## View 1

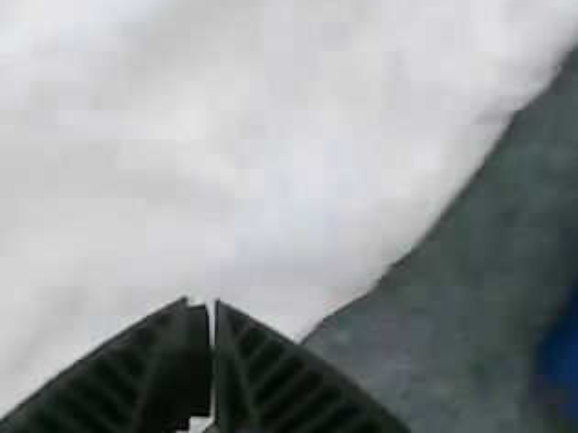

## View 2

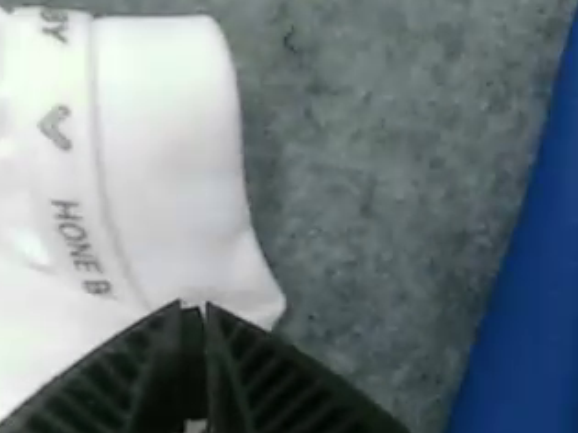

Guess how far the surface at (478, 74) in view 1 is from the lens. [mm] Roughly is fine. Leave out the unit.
188
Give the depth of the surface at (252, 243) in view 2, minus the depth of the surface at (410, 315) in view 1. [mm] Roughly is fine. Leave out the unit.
-74
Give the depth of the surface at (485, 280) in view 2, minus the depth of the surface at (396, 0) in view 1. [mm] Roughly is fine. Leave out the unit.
-45
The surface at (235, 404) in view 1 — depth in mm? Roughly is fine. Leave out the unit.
111
